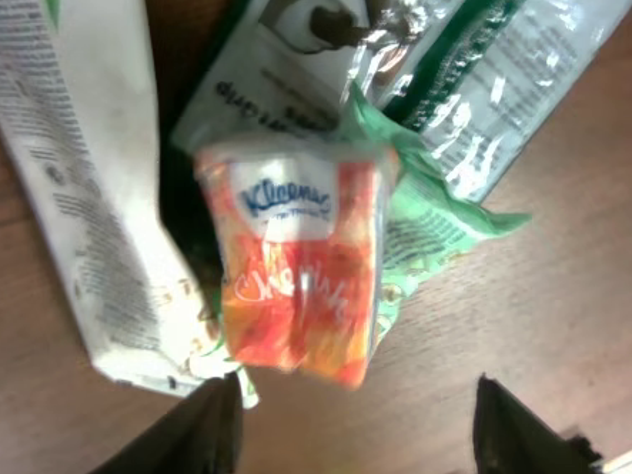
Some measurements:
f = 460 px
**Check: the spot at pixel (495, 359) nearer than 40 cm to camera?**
yes

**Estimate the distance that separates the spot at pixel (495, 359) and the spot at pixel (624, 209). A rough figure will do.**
11 cm

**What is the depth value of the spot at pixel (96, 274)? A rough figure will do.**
16 cm

